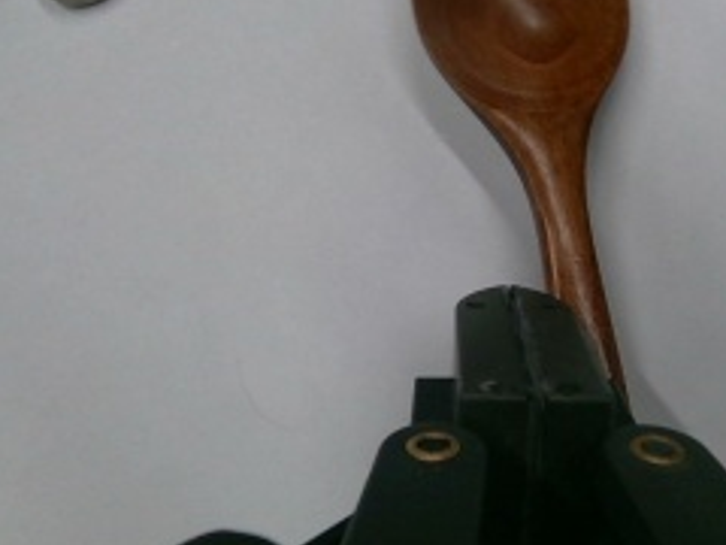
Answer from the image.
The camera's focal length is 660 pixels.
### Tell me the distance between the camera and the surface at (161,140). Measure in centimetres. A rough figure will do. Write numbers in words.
Fourteen centimetres

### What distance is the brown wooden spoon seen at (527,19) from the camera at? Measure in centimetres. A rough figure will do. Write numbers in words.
Ten centimetres

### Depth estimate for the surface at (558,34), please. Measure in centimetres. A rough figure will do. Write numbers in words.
Ten centimetres

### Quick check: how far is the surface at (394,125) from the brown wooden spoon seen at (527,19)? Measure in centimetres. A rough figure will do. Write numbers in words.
Four centimetres

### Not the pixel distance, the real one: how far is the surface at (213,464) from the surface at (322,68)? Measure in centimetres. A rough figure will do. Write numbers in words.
Eight centimetres

